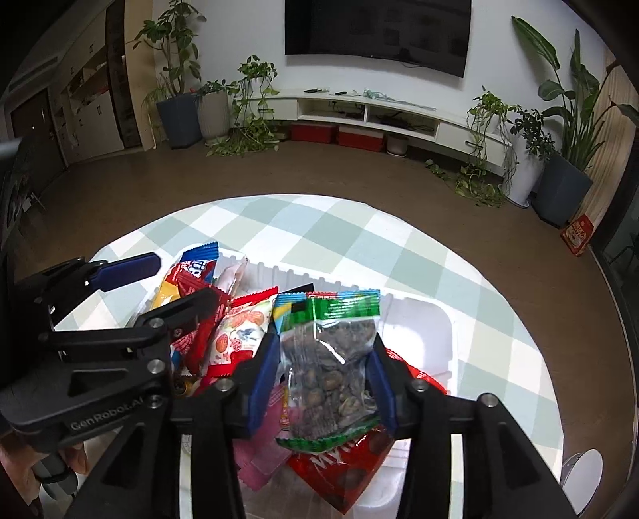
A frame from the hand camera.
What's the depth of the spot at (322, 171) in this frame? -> 128.2 cm
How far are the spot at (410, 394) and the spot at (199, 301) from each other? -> 10.6 cm
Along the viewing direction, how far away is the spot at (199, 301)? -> 11.5 cm
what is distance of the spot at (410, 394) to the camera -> 7.1 cm
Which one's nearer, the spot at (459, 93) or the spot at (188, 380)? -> the spot at (188, 380)
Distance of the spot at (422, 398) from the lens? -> 6.8 cm
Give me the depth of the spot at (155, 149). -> 176.7 cm
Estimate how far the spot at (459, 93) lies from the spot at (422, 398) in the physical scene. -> 182.9 cm
